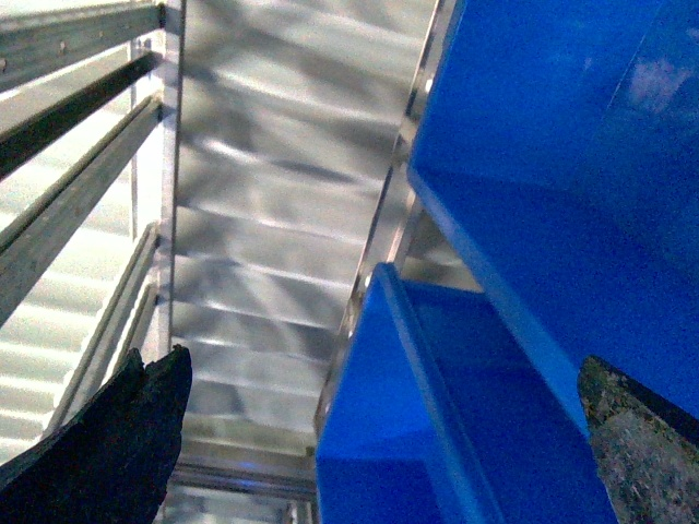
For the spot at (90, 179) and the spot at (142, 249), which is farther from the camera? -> spot at (142, 249)
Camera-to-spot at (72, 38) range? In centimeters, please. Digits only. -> 44
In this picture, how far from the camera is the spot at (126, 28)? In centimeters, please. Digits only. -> 61
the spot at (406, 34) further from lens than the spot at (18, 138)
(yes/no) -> Yes
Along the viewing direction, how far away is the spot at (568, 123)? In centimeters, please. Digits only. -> 42
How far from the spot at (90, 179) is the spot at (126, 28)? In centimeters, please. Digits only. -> 24
